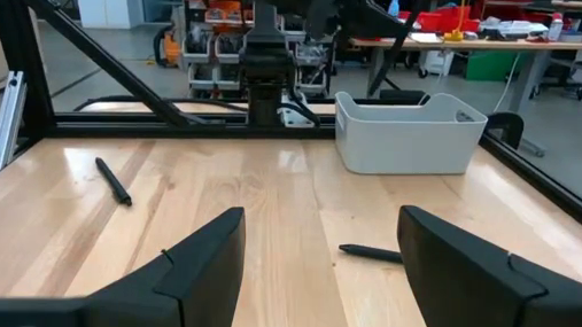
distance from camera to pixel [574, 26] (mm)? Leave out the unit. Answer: 3496
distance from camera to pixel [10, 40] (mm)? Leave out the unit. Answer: 515
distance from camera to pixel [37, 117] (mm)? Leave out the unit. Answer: 569
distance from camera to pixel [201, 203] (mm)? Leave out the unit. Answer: 441
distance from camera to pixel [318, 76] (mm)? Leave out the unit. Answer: 2311
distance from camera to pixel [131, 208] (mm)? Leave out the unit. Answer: 425
